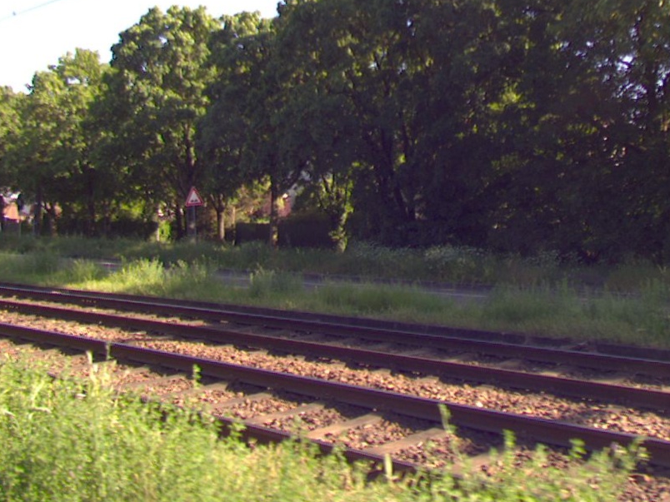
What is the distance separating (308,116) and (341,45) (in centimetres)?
334

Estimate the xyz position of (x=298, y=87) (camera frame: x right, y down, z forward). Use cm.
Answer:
(-146, -645, 3361)

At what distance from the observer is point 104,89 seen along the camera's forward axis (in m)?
44.1

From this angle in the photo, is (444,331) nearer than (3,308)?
Yes

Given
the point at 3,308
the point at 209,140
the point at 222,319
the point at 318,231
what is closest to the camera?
the point at 222,319

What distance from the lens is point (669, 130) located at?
888 inches

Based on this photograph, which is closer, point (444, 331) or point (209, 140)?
point (444, 331)

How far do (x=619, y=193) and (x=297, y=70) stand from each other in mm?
11438

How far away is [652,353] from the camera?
916 centimetres

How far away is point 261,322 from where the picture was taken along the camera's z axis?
12.8 meters

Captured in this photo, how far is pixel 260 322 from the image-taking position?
45.9ft

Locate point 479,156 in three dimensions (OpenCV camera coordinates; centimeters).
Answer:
(473, -301, 2690)

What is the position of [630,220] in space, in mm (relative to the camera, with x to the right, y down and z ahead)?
(9091, -918, 25078)

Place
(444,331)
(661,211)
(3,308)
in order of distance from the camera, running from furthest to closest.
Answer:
(661,211) > (3,308) > (444,331)

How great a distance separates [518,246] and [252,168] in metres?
10.9

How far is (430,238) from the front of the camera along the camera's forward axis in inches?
1212

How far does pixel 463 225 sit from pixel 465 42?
27.1ft

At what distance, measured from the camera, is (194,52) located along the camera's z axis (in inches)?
1680

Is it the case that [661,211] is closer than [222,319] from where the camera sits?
No

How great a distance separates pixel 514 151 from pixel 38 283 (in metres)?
15.2

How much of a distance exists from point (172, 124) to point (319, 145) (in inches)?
583

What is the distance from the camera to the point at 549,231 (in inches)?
1117

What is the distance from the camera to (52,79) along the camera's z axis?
49.5 meters
